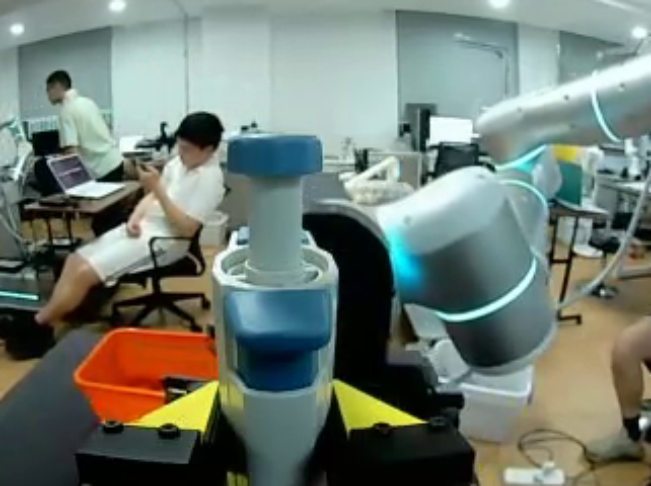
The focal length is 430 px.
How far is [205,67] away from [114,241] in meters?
3.429

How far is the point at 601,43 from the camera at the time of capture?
4.861 m

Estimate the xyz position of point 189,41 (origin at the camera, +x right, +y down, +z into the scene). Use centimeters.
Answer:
(-165.5, -254.3, 479.0)

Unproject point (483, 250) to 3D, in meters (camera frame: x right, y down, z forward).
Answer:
(0.119, 0.006, 0.308)

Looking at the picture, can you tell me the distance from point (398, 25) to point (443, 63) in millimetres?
744

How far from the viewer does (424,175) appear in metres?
4.693

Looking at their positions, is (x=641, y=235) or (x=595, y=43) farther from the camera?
(x=595, y=43)

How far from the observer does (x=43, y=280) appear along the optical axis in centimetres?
217.6

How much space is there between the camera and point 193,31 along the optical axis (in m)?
4.742

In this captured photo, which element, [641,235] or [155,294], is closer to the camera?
[155,294]

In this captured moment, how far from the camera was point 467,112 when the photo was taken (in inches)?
204.87

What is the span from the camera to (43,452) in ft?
1.408

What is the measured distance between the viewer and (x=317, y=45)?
15.932 feet

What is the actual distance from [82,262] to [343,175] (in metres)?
1.535

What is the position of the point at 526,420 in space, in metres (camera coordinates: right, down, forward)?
(0.871, 0.751, 1.585)

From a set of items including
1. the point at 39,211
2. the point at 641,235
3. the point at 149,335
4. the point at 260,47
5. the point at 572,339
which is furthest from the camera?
the point at 260,47

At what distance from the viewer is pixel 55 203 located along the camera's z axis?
200.8cm

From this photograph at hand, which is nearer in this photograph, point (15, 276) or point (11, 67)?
point (15, 276)

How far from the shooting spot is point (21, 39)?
4222mm

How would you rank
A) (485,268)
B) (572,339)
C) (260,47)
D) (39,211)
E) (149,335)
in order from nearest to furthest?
(485,268), (149,335), (39,211), (572,339), (260,47)

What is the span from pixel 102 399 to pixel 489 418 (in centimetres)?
138.4

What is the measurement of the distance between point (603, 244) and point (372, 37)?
357.7 cm

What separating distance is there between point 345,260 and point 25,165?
330.1 cm
